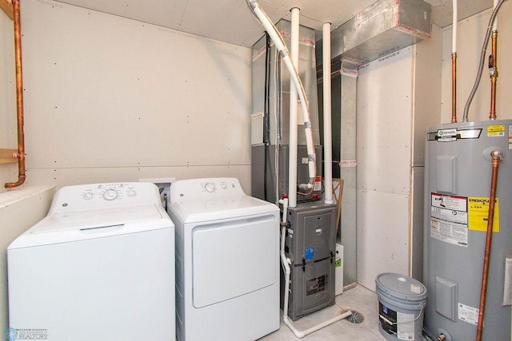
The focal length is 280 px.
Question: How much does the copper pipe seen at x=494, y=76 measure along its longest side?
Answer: ~49.4 cm

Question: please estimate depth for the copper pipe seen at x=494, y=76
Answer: ~157.3 cm

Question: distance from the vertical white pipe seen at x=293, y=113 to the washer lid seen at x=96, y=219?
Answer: ~124.2 cm

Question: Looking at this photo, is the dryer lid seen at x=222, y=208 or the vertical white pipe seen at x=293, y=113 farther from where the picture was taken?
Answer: the vertical white pipe

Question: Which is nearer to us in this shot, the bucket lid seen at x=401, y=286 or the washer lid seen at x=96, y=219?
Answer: the washer lid

